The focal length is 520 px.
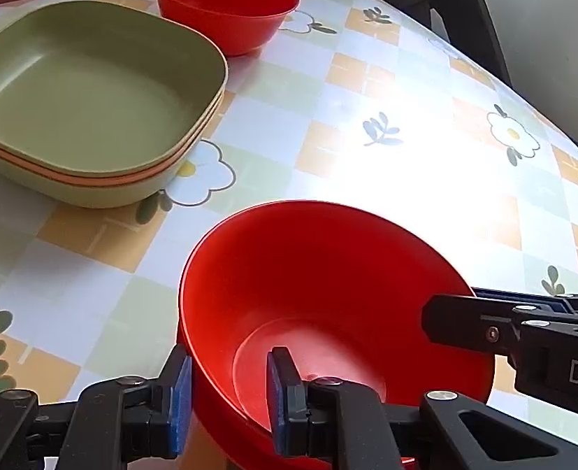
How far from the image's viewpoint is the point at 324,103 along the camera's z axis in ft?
1.25

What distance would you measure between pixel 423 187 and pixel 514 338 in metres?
0.20

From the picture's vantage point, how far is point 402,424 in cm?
9.5

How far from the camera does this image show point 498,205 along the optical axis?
1.189 feet

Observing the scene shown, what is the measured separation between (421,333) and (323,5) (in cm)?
40.8

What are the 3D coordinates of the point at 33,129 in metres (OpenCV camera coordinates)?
(-0.146, -0.062, 0.272)

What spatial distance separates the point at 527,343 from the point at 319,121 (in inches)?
10.29

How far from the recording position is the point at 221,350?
18.2cm

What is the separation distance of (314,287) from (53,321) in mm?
119

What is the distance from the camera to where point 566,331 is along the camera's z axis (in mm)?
120

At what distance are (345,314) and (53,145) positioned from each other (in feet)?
0.61

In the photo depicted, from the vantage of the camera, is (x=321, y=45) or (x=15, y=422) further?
(x=321, y=45)

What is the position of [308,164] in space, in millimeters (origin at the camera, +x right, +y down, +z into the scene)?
(13, -45, 332)

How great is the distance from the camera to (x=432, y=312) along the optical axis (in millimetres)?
189

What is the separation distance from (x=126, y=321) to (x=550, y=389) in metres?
0.18

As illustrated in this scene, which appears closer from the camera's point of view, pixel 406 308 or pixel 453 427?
pixel 453 427

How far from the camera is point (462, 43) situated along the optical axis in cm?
73.1

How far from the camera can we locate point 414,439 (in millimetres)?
94

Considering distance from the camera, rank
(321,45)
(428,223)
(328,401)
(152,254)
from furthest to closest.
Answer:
(321,45) → (428,223) → (152,254) → (328,401)

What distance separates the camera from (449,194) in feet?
1.16

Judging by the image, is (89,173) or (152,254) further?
(152,254)

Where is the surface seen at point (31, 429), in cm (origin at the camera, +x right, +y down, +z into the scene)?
(-4.7, 3.7, 8.4)

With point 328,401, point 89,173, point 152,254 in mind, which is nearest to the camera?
point 328,401
